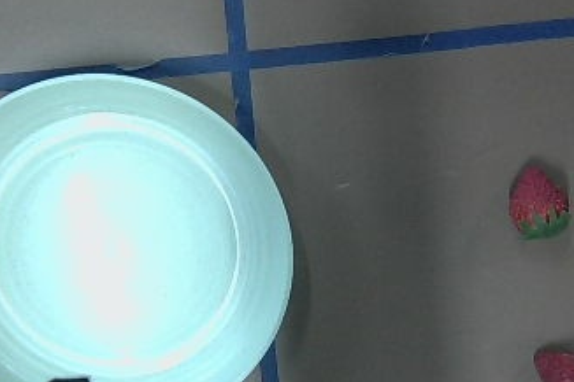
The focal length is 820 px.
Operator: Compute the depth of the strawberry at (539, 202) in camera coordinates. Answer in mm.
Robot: Roughly 438 millimetres.
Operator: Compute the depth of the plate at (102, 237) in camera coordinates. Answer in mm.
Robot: Roughly 451 millimetres.
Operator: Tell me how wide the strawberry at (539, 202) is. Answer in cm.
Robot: Roughly 3.0 centimetres.
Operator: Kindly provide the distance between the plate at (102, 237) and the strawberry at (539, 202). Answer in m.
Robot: Roughly 0.237 metres.
